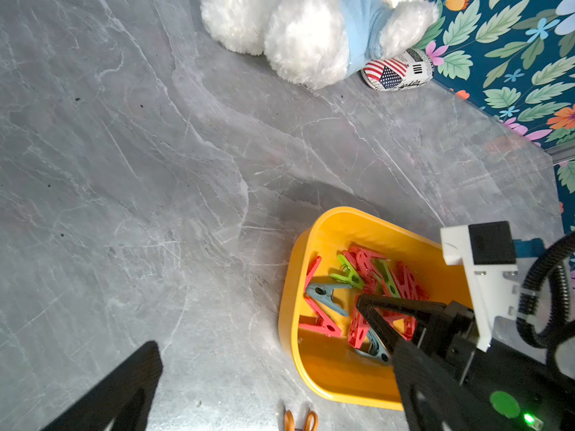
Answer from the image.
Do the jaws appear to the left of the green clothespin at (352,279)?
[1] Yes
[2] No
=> 1
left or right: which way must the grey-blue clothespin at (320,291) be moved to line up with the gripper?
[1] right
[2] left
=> 2
